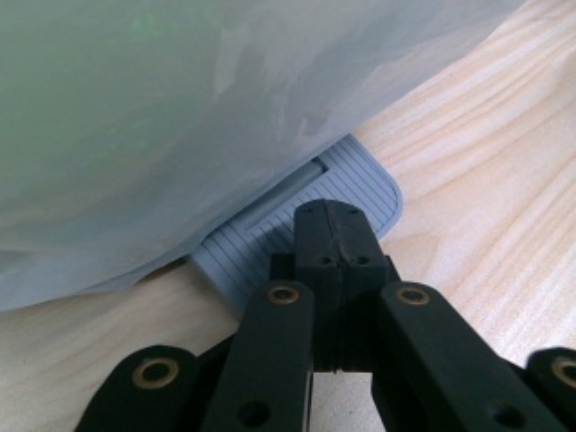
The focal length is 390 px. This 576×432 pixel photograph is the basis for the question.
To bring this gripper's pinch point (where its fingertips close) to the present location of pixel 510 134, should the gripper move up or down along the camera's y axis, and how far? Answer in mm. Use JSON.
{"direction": "up", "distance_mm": 45}

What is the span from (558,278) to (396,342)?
11.1 centimetres

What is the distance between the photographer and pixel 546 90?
0.656 feet

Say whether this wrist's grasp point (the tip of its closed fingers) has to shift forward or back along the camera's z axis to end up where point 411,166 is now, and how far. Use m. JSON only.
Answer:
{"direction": "forward", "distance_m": 0.042}

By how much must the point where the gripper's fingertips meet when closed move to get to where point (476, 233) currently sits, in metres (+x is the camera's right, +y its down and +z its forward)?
(0.058, -0.001, 0.029)

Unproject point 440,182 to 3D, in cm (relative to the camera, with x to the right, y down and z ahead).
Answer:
(6.0, -1.3, 15.3)

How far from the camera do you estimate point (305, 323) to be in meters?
0.062

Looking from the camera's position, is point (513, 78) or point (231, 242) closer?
point (231, 242)

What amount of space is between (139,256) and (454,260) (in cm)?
10.6

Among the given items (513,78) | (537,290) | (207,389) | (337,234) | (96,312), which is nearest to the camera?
(207,389)

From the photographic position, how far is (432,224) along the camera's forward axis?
0.465ft

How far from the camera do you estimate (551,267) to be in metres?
0.140

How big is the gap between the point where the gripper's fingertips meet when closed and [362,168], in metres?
0.032

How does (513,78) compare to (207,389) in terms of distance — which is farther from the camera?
(513,78)

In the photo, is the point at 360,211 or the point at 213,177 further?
the point at 360,211

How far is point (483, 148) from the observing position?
168 mm

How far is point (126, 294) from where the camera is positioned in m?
0.111

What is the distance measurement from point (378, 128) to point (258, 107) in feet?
0.387

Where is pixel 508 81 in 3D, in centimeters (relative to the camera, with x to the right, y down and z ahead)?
(11.4, -6.9, 19.9)

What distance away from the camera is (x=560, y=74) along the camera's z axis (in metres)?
0.211

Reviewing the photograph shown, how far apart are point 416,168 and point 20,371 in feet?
0.471

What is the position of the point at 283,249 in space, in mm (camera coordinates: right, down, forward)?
(-1, 9, 101)

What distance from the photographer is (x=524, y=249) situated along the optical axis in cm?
14.2

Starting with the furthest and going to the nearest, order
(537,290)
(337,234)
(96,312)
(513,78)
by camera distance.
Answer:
(513,78) > (537,290) > (96,312) > (337,234)

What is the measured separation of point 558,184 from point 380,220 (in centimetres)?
9.6

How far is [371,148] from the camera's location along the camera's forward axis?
15.7 cm

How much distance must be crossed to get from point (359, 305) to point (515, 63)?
200 millimetres
